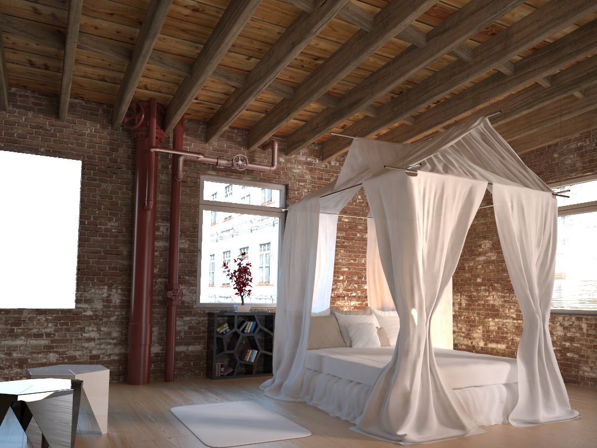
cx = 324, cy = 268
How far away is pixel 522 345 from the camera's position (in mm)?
4803

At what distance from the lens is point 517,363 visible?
4.71 m

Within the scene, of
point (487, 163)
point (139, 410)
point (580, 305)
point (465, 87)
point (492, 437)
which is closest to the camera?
point (492, 437)

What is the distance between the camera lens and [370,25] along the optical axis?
4.46 m

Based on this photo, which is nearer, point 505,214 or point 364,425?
point 364,425

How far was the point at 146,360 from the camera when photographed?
6.12m

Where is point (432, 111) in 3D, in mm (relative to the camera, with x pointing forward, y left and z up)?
(6436, -1353, 1961)

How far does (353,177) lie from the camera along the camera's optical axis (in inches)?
216

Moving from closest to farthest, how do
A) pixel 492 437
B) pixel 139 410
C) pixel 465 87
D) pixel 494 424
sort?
pixel 492 437
pixel 494 424
pixel 139 410
pixel 465 87

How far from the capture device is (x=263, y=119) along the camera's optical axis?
6692 millimetres

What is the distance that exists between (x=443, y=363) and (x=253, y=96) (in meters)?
3.35

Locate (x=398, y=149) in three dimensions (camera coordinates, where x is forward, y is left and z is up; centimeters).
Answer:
(503, -72, 117)

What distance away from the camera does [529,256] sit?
185 inches

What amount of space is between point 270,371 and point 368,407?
121 inches

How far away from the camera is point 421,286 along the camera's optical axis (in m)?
4.02

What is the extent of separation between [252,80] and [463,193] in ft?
8.50

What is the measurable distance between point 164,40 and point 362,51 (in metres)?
1.87

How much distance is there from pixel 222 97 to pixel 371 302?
3.10 meters

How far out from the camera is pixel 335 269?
7.77m

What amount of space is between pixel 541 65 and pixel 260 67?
9.14 ft

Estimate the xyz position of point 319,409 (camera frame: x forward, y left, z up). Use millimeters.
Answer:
(4893, 35, -1344)

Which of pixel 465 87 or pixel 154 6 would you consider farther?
pixel 465 87

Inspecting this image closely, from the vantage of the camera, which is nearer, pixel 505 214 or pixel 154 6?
pixel 154 6
